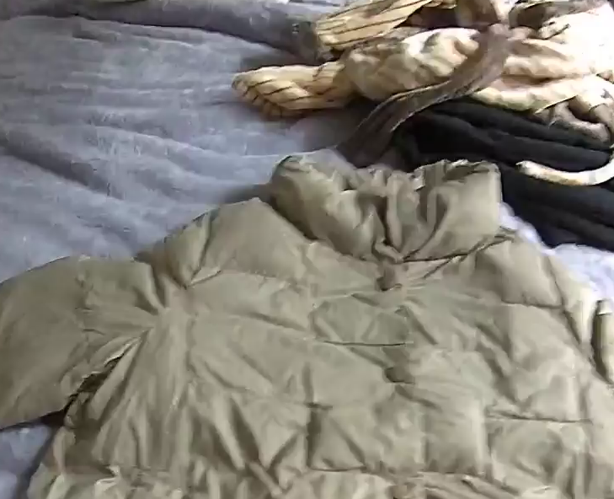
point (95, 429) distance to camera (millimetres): 325
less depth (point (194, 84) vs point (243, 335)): point (243, 335)
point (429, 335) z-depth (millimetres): 370
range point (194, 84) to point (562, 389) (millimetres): 675
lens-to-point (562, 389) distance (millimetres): 347
